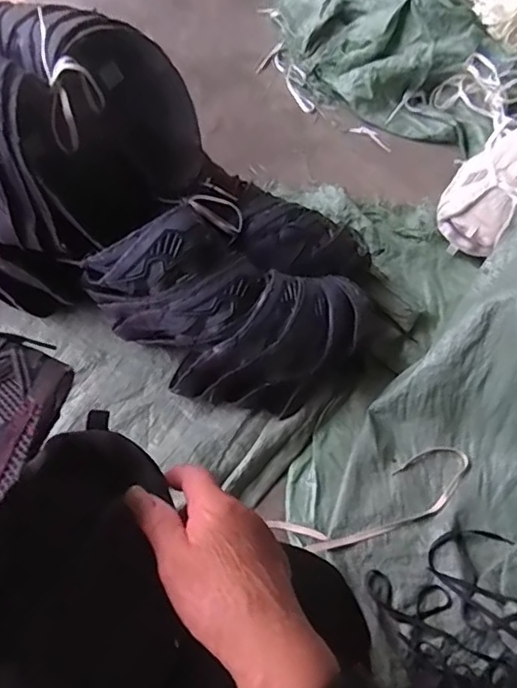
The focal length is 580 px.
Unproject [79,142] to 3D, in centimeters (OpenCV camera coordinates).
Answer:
(-24.1, -27.0, 77.9)

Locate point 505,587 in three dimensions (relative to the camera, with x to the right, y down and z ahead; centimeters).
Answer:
(33.4, 33.2, 79.7)

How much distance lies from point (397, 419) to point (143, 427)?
1.248 ft

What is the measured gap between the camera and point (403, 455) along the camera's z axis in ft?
2.870

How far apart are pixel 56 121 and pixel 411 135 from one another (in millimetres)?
788

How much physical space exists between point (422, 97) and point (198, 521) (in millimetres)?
1199

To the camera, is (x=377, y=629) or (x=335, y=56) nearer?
(x=377, y=629)

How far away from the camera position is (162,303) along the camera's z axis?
2.567 ft

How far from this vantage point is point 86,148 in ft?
2.659

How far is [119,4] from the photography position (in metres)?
1.343

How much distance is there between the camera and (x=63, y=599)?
35.3 centimetres

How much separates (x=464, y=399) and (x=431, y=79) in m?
0.773

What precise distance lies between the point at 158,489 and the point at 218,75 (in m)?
1.150

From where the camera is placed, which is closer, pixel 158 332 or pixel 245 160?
pixel 158 332

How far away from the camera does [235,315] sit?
2.576 feet

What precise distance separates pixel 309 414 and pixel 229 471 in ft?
0.484

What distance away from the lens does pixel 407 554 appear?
31.88 inches

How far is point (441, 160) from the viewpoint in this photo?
1.213m

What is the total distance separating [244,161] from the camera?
45.76 inches

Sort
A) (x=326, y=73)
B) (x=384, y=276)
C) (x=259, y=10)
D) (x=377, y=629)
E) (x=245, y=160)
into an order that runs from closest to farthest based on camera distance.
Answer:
(x=377, y=629) → (x=384, y=276) → (x=245, y=160) → (x=326, y=73) → (x=259, y=10)

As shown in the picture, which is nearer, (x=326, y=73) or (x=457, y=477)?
(x=457, y=477)

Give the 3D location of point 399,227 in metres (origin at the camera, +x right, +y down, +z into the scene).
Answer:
(0.260, -0.216, 1.097)

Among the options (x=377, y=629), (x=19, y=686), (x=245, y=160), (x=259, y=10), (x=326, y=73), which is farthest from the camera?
(x=259, y=10)
